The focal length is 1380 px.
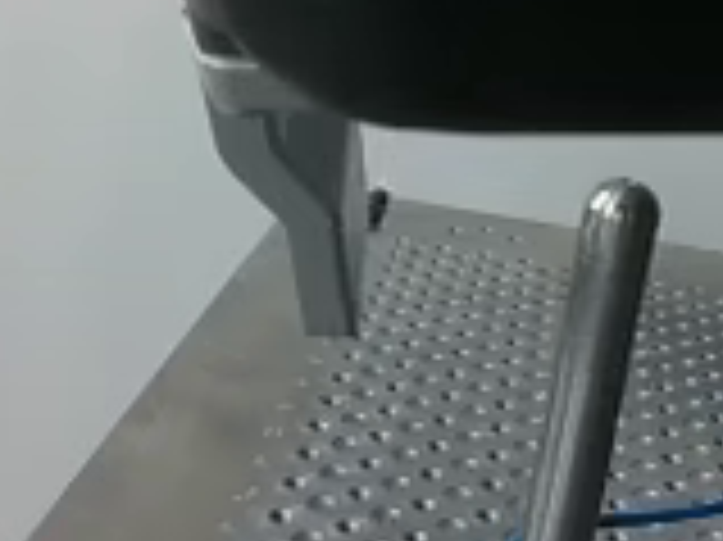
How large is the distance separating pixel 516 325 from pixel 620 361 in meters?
0.358

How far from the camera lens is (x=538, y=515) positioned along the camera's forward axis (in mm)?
223

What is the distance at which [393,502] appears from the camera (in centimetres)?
42.2

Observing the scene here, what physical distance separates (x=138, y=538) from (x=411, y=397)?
0.430 ft

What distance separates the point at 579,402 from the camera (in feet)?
0.698

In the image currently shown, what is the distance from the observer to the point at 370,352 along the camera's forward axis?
1.735ft

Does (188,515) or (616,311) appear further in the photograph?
(188,515)

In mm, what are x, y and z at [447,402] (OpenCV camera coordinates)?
(31, 47, 492)

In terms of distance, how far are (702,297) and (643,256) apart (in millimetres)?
437

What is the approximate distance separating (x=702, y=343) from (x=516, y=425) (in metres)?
0.131

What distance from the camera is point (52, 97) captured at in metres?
1.212

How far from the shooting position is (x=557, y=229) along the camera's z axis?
0.693 metres

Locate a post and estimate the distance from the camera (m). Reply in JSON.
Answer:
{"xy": [570, 443], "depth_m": 0.215}

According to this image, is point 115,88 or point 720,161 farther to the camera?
point 115,88

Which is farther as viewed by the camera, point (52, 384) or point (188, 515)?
point (52, 384)

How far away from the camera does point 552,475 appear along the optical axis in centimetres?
21.9

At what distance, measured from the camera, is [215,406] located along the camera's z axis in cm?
47.0

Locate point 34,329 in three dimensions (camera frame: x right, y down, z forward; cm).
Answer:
(-29.7, 5.3, 130.3)
